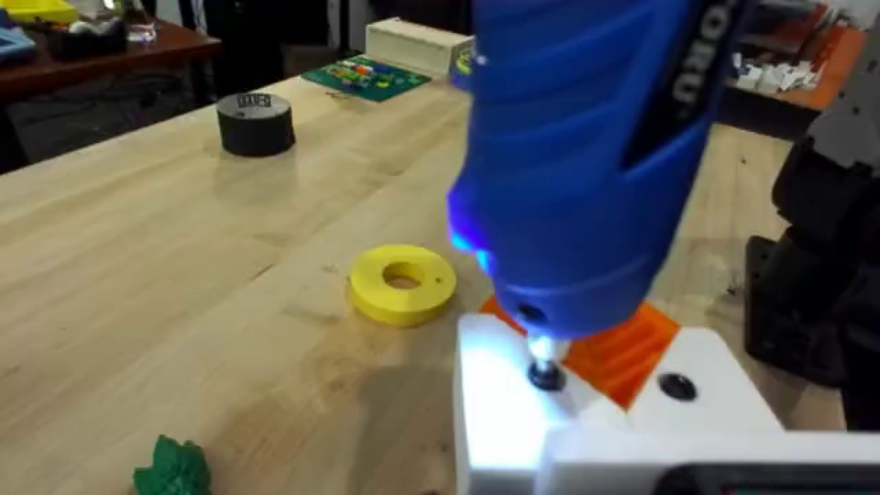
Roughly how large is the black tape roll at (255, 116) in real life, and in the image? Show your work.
Actual size ≈ 8.0 cm
Edges: (221, 129), (290, 119)
Apparent size = √((290 − 221)² + (129 − 119)²) = 70 px
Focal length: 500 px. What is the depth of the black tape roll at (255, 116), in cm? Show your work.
Depth = focal length × actual size ÷ apparent size = 500 × 8.0 ÷ 70 = 57.1 cm
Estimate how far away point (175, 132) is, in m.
0.628
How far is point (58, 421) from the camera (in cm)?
30.3
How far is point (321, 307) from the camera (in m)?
0.405
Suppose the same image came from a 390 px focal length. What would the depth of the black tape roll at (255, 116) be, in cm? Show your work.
Depth = focal length × actual size ÷ apparent size = 390 × 8.0 ÷ 70 = 44.6 cm
